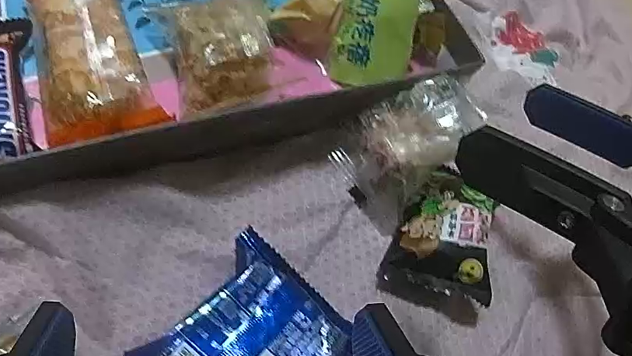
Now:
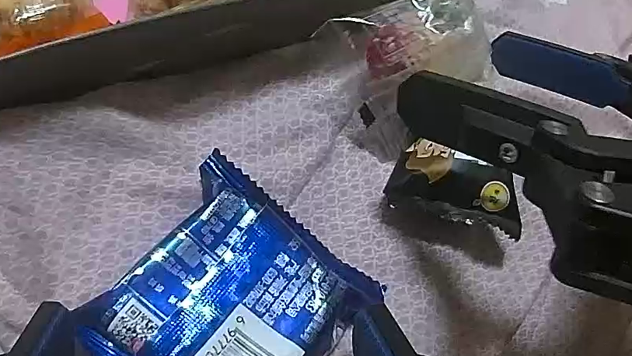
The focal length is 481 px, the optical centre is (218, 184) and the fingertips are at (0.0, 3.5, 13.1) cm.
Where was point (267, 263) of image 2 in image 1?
[287, 318]
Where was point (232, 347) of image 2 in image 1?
out of view
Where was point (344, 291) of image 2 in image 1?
[345, 342]
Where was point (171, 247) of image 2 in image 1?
[214, 303]
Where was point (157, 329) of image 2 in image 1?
out of view
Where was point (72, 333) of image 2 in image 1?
out of view
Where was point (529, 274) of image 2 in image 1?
[497, 333]
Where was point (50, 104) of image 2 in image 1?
[113, 179]
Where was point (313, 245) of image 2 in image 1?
[322, 305]
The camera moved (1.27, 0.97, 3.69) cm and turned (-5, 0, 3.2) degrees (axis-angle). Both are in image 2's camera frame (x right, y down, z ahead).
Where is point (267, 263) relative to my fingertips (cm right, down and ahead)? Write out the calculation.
In image 1: (287, 318)
Lens distortion: small
With the camera's turn undone = (287, 318) rotated by (5, 0, -3.2) degrees = (292, 270)
Shift in x = 292 - 267 = 25 px
Pixels from centre = 292 - 218 = 74 px
Depth = (focal length * move right - pixels from centre * move ahead) / shift = (481 * 1.27 - 74 * 3.69) / 25 = (610.87 - 273.06) / 25 = 337.81 / 25 = 13.5 cm
Right of the camera = (x - centre x) * depth / focal length = (267 - 218) * 13.5 / 481 = 1.4 cm
Down from the camera = (y - centre y) * depth / focal length = (263 - 184) * 13.5 / 481 = 2.2 cm
Offset = (right, down, depth) - fingertips = (1.4, 2.2, 13.5) - (0.0, 3.5, 13.1) = (1.4, -1.3, 0.4) cm
Between the fingers? maybe
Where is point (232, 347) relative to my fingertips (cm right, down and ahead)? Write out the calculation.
In image 1: out of view, so can't triangulate
Estimated depth: about 11.6 cm
Right of the camera: about 0.3 cm
Down from the camera: about 4.1 cm
Offset = (right, down, depth) - fingertips = (0.3, 4.1, 11.6) - (0.0, 3.5, 13.1) = (0.3, 0.6, -1.5) cm
Between the fingers? yes
